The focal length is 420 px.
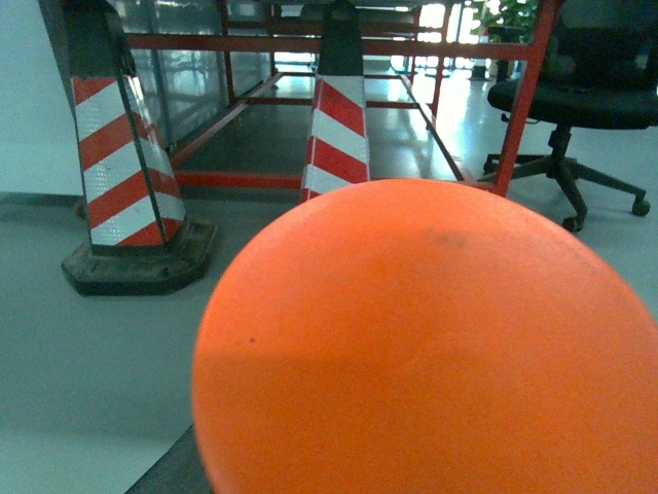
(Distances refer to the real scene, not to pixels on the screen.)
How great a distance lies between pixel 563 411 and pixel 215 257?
123.5cm

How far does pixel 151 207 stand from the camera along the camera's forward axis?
1.04 meters

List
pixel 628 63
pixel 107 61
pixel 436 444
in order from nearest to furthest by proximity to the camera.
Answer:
pixel 436 444 → pixel 107 61 → pixel 628 63

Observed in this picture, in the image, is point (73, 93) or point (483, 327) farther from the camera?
point (73, 93)

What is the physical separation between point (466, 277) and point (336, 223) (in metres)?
0.03

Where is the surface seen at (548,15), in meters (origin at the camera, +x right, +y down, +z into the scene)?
(0.573, -0.643, 1.100)

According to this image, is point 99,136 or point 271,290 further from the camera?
point 99,136

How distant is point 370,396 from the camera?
0.07 meters

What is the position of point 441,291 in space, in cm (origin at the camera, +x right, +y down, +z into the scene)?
(1.9, 0.7, 7.6)

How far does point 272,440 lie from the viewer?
6.5 centimetres

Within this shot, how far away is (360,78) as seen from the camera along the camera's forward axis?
0.98 m

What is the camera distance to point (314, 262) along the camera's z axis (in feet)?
0.27

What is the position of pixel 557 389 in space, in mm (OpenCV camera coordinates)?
(36, 22, 66)

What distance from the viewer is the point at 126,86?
938 millimetres

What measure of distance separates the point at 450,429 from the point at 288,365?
28 millimetres

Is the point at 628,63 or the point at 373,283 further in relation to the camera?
the point at 628,63

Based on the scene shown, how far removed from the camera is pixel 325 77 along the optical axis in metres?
0.95

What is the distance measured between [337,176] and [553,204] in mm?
1051

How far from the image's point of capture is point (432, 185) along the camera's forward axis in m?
0.10

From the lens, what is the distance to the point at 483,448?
6.2cm

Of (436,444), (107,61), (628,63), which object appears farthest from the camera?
(628,63)

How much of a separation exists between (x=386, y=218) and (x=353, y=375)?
36 millimetres

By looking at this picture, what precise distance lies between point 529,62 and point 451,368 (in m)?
1.35
